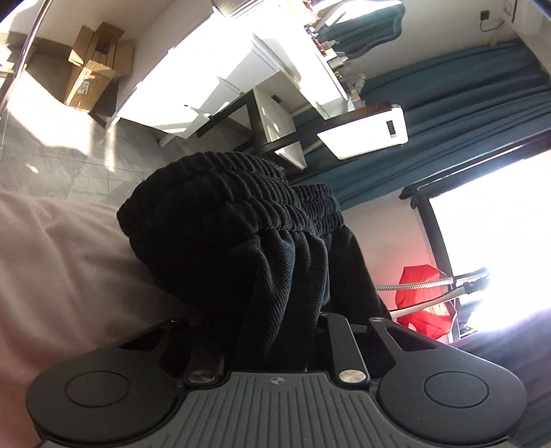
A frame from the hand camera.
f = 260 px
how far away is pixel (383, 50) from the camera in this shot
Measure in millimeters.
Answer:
About 1144 millimeters.
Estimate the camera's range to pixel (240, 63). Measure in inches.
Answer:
Maybe 27 inches.
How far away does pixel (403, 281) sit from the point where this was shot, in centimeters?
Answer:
It's roughly 118 centimeters from the lens.
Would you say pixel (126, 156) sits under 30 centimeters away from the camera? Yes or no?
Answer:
No.
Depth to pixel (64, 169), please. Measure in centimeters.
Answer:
60 centimeters from the camera.
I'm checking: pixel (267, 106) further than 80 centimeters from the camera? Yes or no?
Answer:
Yes.
